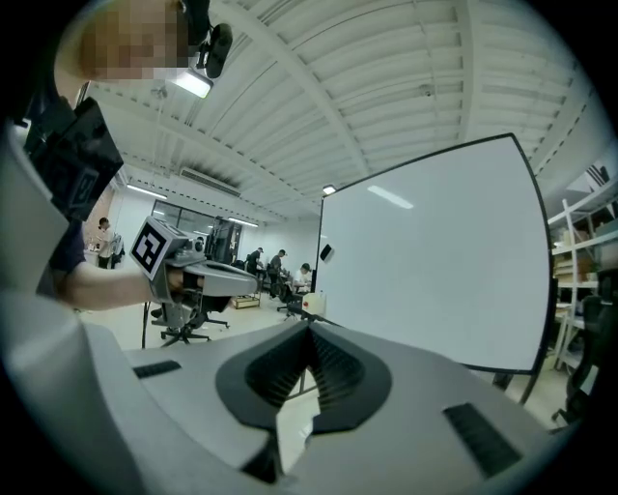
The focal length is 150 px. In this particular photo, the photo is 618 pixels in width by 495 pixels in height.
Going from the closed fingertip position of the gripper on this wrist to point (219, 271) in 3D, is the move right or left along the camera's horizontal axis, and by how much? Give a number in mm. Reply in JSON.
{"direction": "left", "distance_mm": 121}

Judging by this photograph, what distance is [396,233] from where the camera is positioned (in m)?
0.614

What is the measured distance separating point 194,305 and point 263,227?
190.87 inches

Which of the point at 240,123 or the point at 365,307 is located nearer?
the point at 365,307

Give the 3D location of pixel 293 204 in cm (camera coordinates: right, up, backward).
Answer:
(-43.1, 114.6, -405.3)

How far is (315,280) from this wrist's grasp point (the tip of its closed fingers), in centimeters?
92.8

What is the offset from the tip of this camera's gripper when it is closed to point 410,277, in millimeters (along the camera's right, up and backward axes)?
(437, -86, -422)

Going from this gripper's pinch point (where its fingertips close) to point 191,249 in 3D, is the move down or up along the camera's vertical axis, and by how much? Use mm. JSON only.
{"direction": "up", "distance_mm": 45}

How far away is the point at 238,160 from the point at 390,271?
273.1 cm

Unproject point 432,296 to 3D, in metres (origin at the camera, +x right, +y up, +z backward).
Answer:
(0.479, -0.200, -0.446)

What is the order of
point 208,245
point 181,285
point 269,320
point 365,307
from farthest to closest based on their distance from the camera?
point 269,320 > point 208,245 > point 365,307 > point 181,285

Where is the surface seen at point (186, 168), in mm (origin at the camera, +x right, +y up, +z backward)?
(-2362, 1480, -2155)

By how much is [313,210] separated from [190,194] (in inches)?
146.01

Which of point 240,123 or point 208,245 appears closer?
point 240,123

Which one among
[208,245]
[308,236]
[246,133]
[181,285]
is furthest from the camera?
[308,236]

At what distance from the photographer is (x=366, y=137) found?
1647 millimetres

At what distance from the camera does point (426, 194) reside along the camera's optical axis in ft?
1.697

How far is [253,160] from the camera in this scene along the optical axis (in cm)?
231.8

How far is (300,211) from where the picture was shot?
4336mm

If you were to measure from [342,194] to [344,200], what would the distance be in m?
0.054

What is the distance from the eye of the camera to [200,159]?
2.186m

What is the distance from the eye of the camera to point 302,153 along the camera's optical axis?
210.6 centimetres

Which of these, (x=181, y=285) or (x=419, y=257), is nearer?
(x=181, y=285)

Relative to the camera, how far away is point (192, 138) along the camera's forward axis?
1.528 meters

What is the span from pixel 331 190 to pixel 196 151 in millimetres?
2565

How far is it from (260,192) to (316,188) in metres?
1.490

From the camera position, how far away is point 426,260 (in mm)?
491
